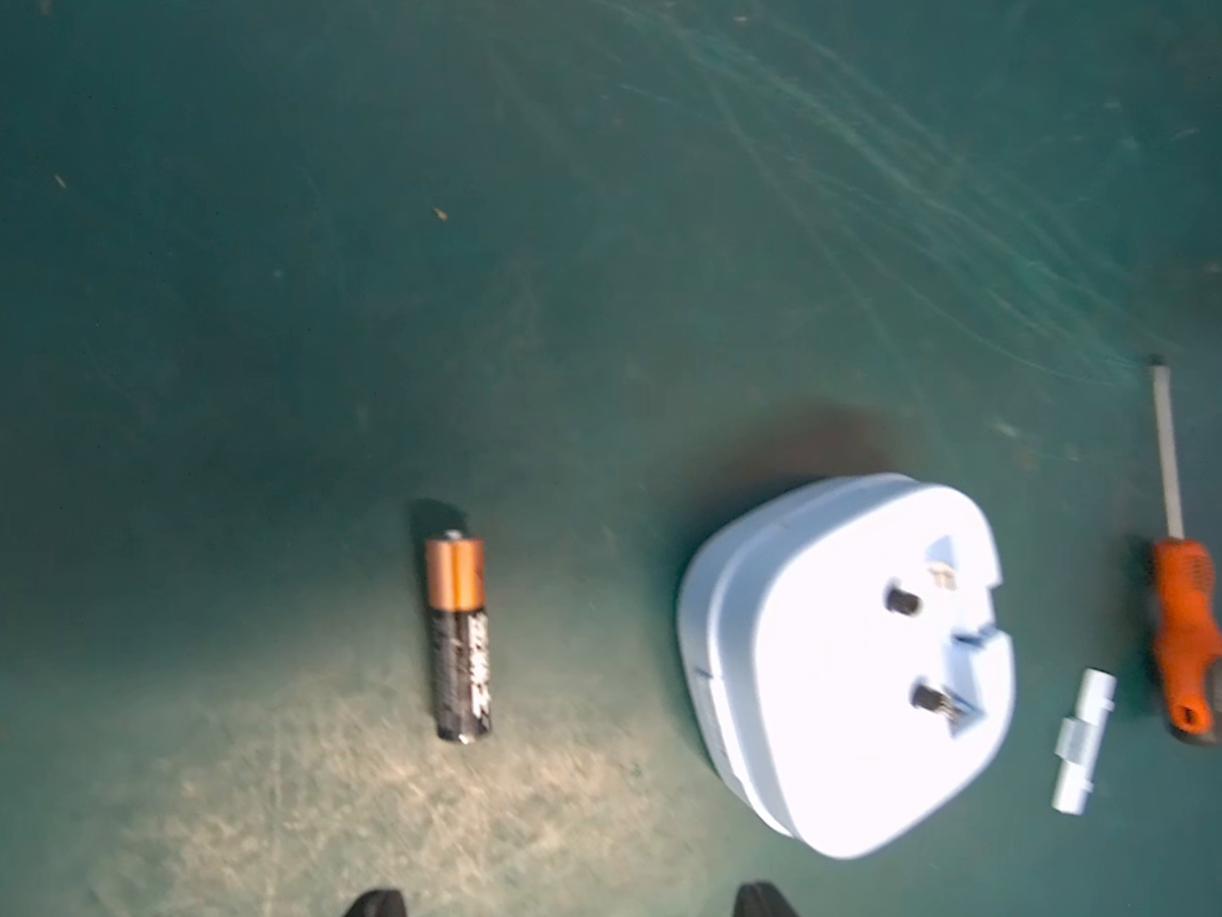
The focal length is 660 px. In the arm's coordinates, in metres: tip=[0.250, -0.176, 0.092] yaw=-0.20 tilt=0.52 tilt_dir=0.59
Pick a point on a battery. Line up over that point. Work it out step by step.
Battery: at (457, 638)
Going straight down, the gripper lands at: (465, 702)
Offset right in the image ≈ -0.002 m
Offset up in the image ≈ 0.015 m
Image right, in the arm's axes = (cos(yaw), sin(yaw)) = (cos(-0.20), sin(-0.20)) = (0.980, -0.199)
Image up, in the arm's axes = (-sin(yaw), cos(yaw)) = (0.199, 0.980)
Move = offset right × image right + offset up × image up = -0.002 × (0.980, -0.199) + 0.015 × (0.199, 0.980) = (0.001, 0.015) m
New position = tip + move = (0.250, -0.176) + (0.001, 0.015) = (0.251, -0.161) m
Length of the move = √(0.001² + 0.015²) = 0.015 m
Lined up to begin with (within 0.02 m)? 0.015 < 0.02, so yes
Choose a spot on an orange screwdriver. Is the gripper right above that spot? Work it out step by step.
Orange screwdriver: at (1193, 634)
Going straight down, the gripper lands at: (465, 702)
Offset right in the image ≈ 0.294 m
Offset up in the image ≈ -0.014 m (measured in the arm's xy plane; from this camera angle, the point appears above the landing spot)
Image right, in the arm's axes = (cos(yaw), sin(yaw)) = (cos(-0.20), sin(-0.20)) = (0.980, -0.199)
Image up, in the arm's axes = (-sin(yaw), cos(yaw)) = (0.199, 0.980)
Move = offset right × image right + offset up × image up = 0.294 × (0.980, -0.199) + (-0.014) × (0.199, 0.980) = (0.285, -0.072) m
New position = tip + move = (0.250, -0.176) + (0.285, -0.072) = (0.535, -0.248) m
Length of the move = √(0.285² + (-0.072)²) = 0.294 m
Lined up (within 0.02 m)? 0.294 ≥ 0.02, so no
